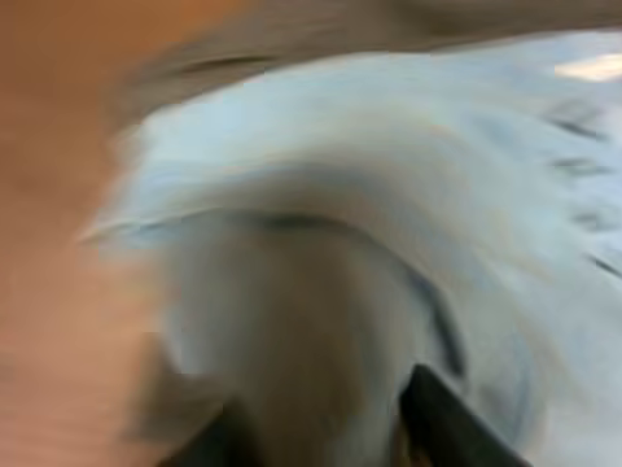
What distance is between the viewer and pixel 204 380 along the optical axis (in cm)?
24.9

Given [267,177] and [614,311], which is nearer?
[267,177]

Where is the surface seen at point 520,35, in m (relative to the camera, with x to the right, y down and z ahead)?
(0.153, -0.145, 0.294)

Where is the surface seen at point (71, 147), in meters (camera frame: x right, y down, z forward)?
(-0.132, -0.048, 0.243)

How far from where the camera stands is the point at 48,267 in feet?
0.778

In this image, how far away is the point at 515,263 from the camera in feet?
0.941

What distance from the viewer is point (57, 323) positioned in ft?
0.774

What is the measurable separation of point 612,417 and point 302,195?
0.274 m

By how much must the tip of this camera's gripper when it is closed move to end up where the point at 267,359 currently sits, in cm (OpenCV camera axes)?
(-3.2, 3.9, 15.3)

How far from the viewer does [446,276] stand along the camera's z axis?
27.8 cm

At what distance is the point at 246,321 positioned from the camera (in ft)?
0.842

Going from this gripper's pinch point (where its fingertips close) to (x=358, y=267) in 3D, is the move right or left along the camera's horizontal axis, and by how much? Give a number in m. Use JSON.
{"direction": "right", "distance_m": 0.024}

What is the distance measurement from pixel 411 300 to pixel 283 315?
84mm

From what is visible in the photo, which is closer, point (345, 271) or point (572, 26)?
point (345, 271)

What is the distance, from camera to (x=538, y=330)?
0.284 m

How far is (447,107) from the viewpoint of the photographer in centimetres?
28.2

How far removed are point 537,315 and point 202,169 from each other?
24.7 cm

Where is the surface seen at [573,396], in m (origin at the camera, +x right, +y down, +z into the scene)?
(0.187, 0.116, 0.283)

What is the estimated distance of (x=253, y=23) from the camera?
26.5cm

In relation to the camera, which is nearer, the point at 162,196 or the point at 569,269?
the point at 162,196

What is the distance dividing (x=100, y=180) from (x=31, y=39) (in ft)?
0.284

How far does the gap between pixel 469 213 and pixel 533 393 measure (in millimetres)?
132

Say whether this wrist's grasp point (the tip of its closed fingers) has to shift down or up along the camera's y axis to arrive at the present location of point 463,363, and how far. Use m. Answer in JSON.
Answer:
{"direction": "down", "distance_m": 0.052}

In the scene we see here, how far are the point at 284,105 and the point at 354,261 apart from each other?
0.359 feet

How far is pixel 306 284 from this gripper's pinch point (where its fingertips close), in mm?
170
